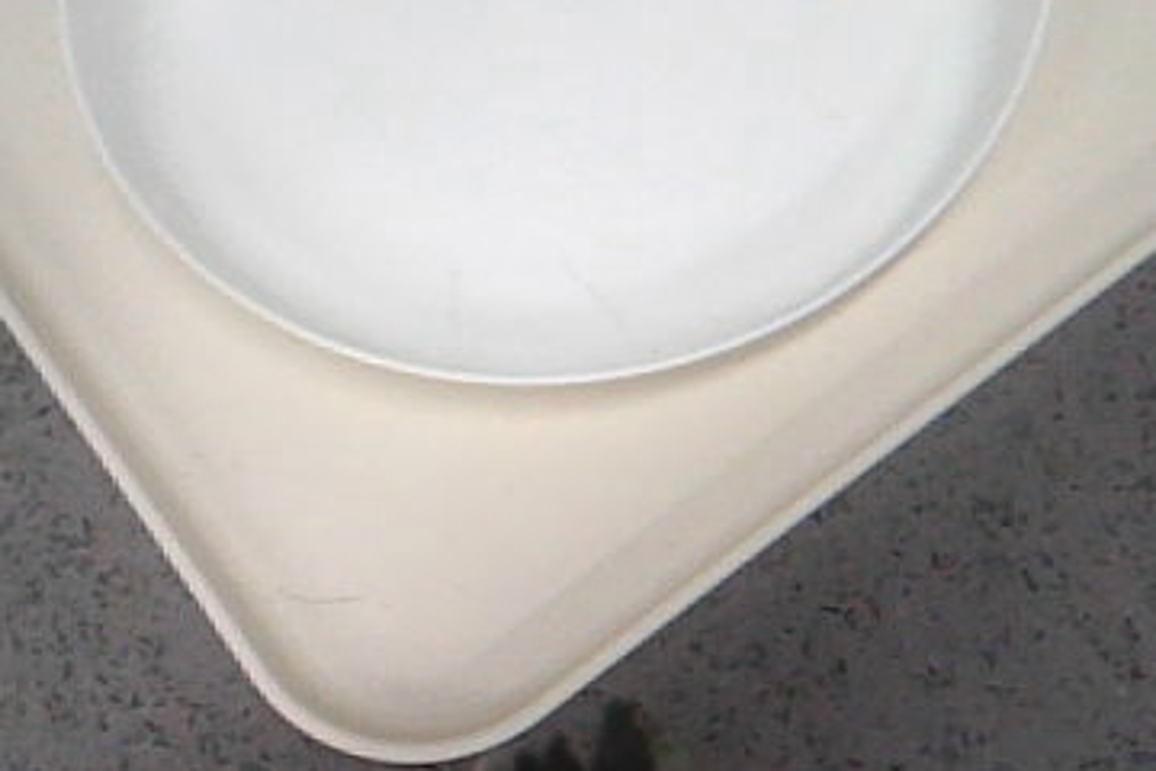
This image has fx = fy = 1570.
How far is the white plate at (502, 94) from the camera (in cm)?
29.0
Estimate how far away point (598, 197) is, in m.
0.299
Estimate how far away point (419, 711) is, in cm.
27.0
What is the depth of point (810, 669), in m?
0.268
